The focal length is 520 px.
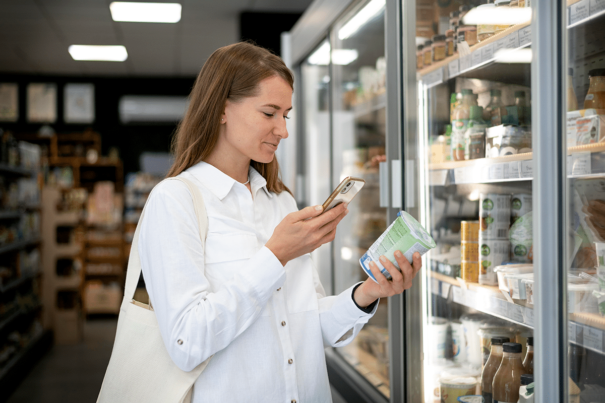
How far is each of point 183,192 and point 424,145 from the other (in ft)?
3.71

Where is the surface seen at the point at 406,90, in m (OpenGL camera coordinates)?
(0.41, 0.43, -2.03)

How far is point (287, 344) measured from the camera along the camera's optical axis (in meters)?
1.30

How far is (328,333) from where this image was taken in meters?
1.42

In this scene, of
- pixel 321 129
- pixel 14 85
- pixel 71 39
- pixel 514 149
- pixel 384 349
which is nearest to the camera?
pixel 514 149

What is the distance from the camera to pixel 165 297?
1152 millimetres

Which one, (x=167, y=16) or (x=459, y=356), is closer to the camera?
(x=459, y=356)

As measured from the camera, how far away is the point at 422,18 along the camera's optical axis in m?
2.12

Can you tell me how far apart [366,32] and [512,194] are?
1663 mm

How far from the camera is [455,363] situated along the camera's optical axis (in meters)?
2.04

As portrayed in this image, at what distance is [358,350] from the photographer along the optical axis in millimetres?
3236

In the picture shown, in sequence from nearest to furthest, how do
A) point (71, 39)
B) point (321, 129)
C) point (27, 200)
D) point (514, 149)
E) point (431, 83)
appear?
1. point (514, 149)
2. point (431, 83)
3. point (321, 129)
4. point (27, 200)
5. point (71, 39)

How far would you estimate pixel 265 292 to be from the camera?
1.18 m

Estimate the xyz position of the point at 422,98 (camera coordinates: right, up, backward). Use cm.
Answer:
(47, 41, -206)

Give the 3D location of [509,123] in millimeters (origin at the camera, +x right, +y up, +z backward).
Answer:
(650, 244, -1632)

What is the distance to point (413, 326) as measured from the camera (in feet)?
6.62

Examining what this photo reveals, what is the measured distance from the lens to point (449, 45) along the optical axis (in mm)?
1978

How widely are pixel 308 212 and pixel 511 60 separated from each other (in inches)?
32.2

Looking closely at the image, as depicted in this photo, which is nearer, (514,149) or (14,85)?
(514,149)

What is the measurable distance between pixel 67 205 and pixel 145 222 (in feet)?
18.4

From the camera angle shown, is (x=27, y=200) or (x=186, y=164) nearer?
(x=186, y=164)

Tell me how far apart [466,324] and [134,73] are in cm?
773

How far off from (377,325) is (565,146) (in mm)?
2042
